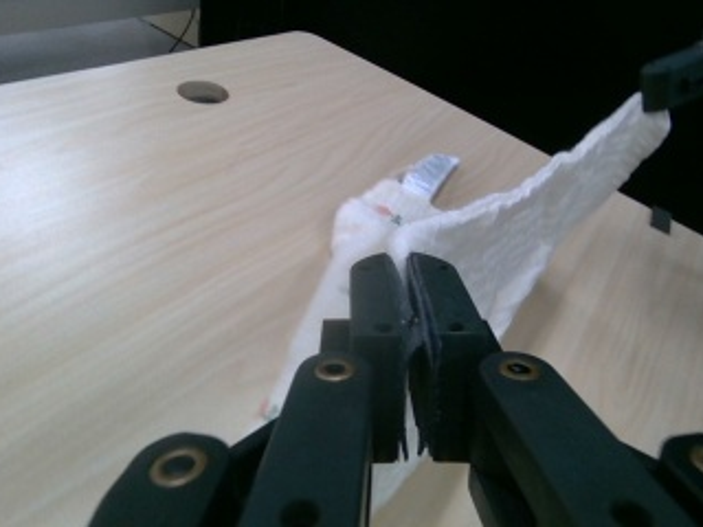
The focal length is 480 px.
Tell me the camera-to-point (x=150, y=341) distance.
Approximately 261 mm.
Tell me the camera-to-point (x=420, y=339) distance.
Approximately 88 mm.
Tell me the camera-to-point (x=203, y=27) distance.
Approximately 1403 mm.
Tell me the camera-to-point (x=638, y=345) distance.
Approximately 345 mm.
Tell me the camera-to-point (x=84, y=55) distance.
Approximately 1684 mm.
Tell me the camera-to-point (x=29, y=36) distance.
Approximately 1590 mm.
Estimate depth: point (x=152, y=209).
Maybe 336 mm.
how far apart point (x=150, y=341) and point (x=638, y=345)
approx 331 mm
